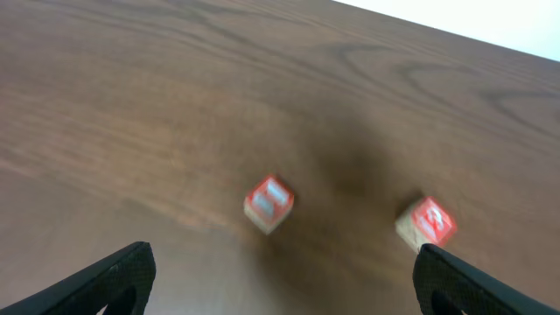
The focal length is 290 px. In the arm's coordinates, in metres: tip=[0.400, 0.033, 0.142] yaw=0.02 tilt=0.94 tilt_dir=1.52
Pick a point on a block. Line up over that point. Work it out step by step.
Block: at (269, 200)
Where the gripper would land: (260, 285)
Gap right in the picture: about 0.003 m
Gap up in the picture: about 0.062 m
Picture right, in the arm's axes = (cos(yaw), sin(yaw)) = (cos(0.02), sin(0.02)) = (1.000, 0.020)
Picture up, in the arm's axes = (-sin(yaw), cos(yaw)) = (-0.020, 1.000)
Move = gap right * picture right + gap up * picture up = 0.003 * (1.000, 0.020) + 0.062 * (-0.020, 1.000) = (0.002, 0.062) m
Goal = tip + move = (0.400, 0.033) + (0.002, 0.062) = (0.402, 0.095) m
Distance to move = sqrt(0.002^2 + 0.062^2) = 0.062 m
Already lined up (within 0.02 m)? 0.062 >= 0.02, so no
